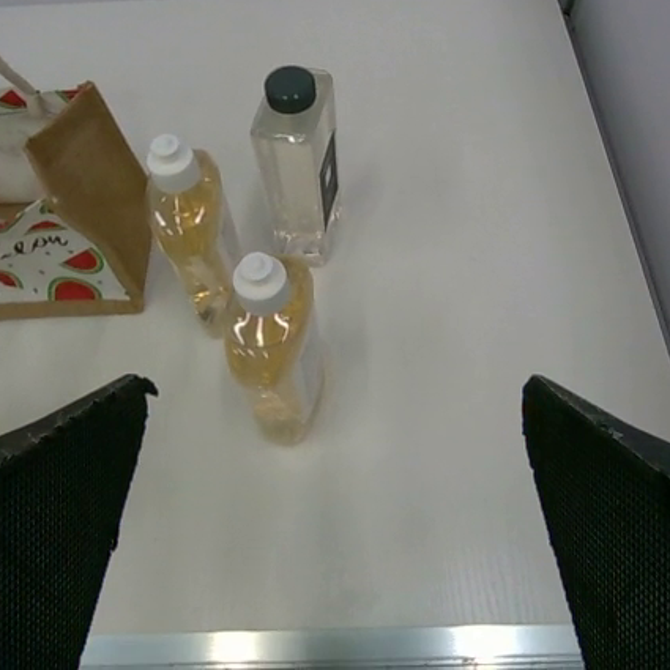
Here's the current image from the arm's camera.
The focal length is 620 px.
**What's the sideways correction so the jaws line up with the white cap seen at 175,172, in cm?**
10 centimetres to the left

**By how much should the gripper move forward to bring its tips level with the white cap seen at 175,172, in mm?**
230 millimetres

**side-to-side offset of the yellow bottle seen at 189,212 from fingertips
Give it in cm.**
10 centimetres to the left

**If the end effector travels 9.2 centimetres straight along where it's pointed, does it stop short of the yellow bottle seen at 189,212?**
yes

